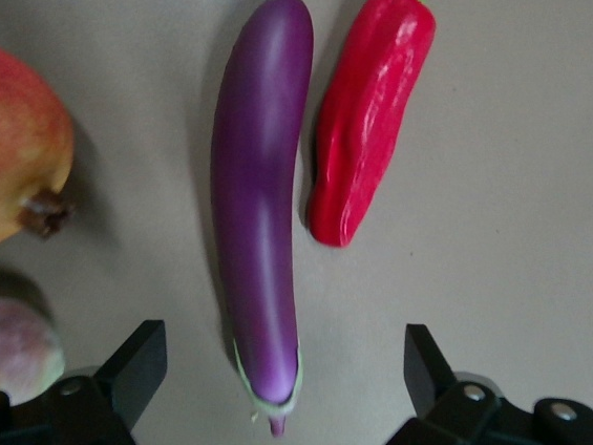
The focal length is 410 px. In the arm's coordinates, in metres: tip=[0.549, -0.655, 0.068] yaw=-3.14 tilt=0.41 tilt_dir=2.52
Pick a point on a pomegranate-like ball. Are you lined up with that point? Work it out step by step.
Pomegranate-like ball: pixel (15, 146)
Where the gripper would land: (258, 292)
Error right in the image ≈ -0.078 m
Error up in the image ≈ 0.089 m
Image right, in the arm's axes = (cos(yaw), sin(yaw)) = (cos(-3.14), sin(-3.14)) = (-1.000, -0.002)
Image up, in the arm's axes = (-sin(yaw), cos(yaw)) = (0.002, -1.000)
Move = error right × image right + error up × image up = -0.078 × (-1.000, -0.002) + 0.089 × (0.002, -1.000) = (0.078, -0.089) m
Goal = tip + move = (0.549, -0.655) + (0.078, -0.089) = (0.627, -0.744) m
Length of the move = √(0.078² + (-0.089)²) = 0.118 m
Lined up (within 0.02 m)? 0.118 ≥ 0.02, so no
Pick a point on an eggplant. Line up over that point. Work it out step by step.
Eggplant: pixel (256, 204)
Where the gripper would land: (258, 292)
Error right in the image ≈ 0.001 m
Error up in the image ≈ 0.048 m
Image right, in the arm's axes = (cos(yaw), sin(yaw)) = (cos(-3.14), sin(-3.14)) = (-1.000, -0.002)
Image up, in the arm's axes = (-sin(yaw), cos(yaw)) = (0.002, -1.000)
Move = error right × image right + error up × image up = 0.001 × (-1.000, -0.002) + 0.048 × (0.002, -1.000) = (-0.001, -0.048) m
Goal = tip + move = (0.549, -0.655) + (-0.001, -0.048) = (0.548, -0.703) m
Length of the move = √((-0.001)² + (-0.048)²) = 0.048 m
Already lined up (within 0.02 m)? 0.048 ≥ 0.02, so no
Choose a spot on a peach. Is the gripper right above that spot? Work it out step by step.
Peach: pixel (8, 344)
Where the gripper would land: (258, 292)
Error right in the image ≈ -0.108 m
Error up in the image ≈ 0.002 m
Image right, in the arm's axes = (cos(yaw), sin(yaw)) = (cos(-3.14), sin(-3.14)) = (-1.000, -0.002)
Image up, in the arm's axes = (-sin(yaw), cos(yaw)) = (0.002, -1.000)
Move = error right × image right + error up × image up = -0.108 × (-1.000, -0.002) + 0.002 × (0.002, -1.000) = (0.108, -0.002) m
Goal = tip + move = (0.549, -0.655) + (0.108, -0.002) = (0.657, -0.657) m
Length of the move = √(0.108² + (-0.002)²) = 0.108 m
Lined up (within 0.02 m)? 0.108 ≥ 0.02, so no
